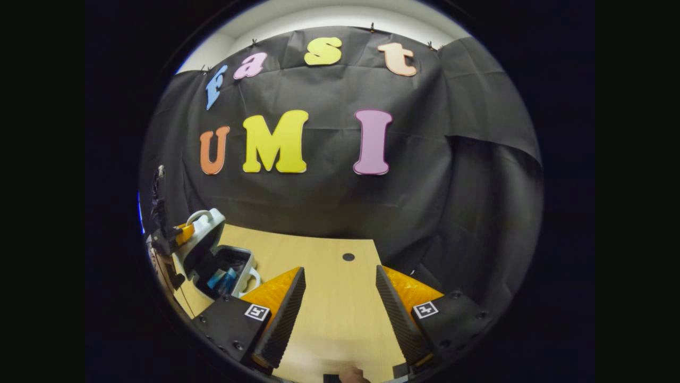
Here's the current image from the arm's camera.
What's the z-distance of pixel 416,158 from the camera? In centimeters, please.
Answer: 72.2 centimeters
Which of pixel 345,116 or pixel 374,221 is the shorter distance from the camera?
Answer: pixel 345,116
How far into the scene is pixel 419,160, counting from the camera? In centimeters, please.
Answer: 72.7 centimeters
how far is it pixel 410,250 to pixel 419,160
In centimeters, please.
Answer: 59.4 centimeters
